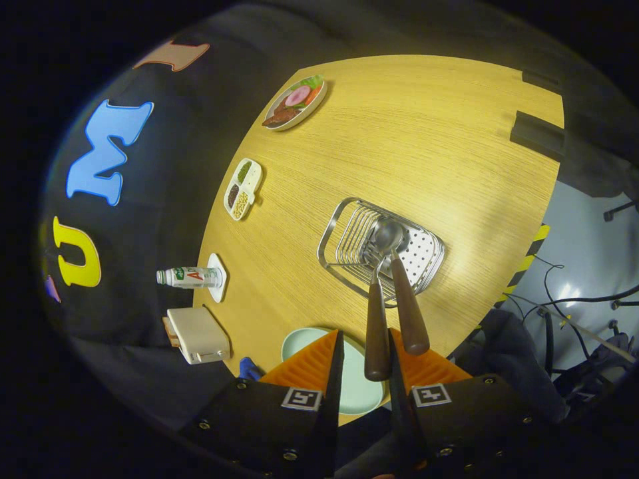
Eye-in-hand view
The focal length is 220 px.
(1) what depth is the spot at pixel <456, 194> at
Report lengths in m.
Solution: Its depth is about 0.218 m.
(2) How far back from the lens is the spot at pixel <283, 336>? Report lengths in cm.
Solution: I'd estimate 39.2 cm.
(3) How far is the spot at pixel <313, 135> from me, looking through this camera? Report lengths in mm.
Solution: The camera is 422 mm from the spot at pixel <313, 135>.
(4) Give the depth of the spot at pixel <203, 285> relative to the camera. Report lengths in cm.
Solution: Roughly 55.4 cm.
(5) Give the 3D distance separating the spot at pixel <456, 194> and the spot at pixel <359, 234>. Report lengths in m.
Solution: About 0.145 m, straight-line.
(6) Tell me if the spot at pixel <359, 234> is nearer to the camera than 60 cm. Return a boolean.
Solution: True
